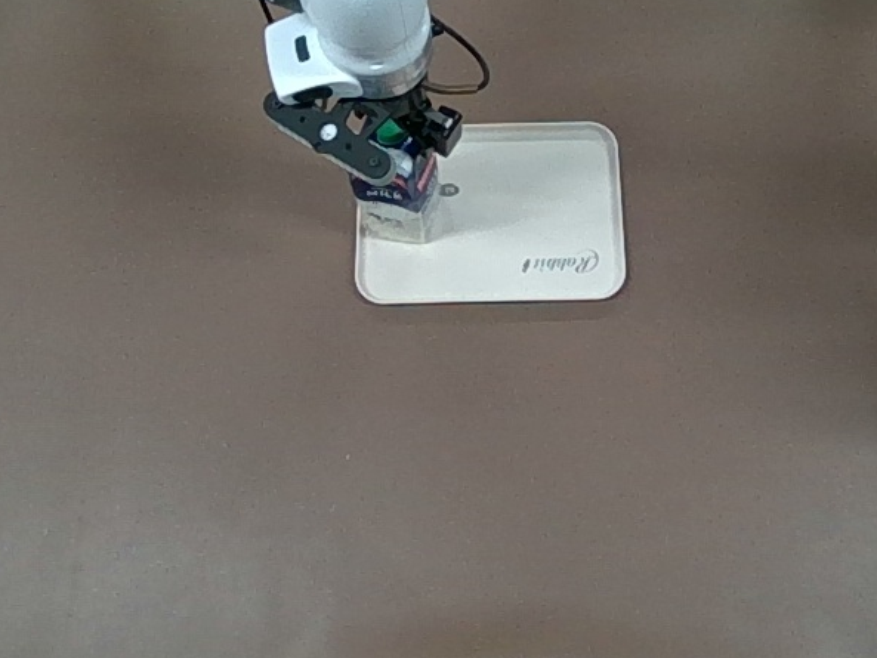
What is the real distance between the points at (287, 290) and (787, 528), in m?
0.598
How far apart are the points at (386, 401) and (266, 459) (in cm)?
14.1
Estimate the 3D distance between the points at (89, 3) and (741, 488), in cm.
98.6
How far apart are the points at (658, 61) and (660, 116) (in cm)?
7.5
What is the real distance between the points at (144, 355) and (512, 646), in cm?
50.7
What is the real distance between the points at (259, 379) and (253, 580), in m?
0.210
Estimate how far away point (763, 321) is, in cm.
108.3
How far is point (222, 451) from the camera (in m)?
1.050
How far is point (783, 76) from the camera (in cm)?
118.9
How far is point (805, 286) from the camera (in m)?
1.098
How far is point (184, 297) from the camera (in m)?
1.111
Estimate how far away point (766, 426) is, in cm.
104.6
